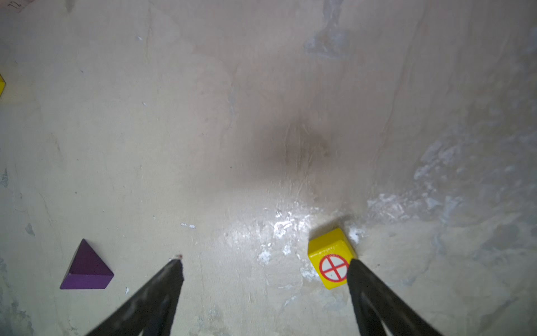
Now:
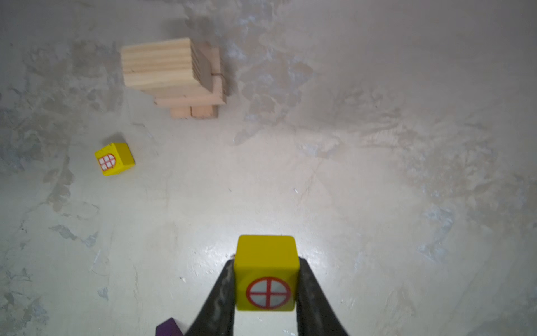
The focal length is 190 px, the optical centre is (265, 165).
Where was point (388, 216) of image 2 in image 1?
[252, 17]
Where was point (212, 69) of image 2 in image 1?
out of view
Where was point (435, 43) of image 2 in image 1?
out of view
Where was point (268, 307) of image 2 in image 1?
moved
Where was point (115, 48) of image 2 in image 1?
out of view
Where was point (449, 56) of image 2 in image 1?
out of view
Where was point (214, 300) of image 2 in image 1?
on the gripper
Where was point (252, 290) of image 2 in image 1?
moved
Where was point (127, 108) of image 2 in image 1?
out of view
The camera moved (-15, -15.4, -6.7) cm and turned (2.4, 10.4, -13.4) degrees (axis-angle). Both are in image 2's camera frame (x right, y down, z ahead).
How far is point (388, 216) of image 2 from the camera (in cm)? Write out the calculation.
Match in image 1: (252, 17)
Lens distortion: small, but non-square pixels can throw off triangulation
Depth by eye ≈ 21.3 cm
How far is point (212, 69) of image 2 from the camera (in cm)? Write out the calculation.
Match in image 1: out of view, so can't triangulate
Depth by eye ≈ 19.1 cm
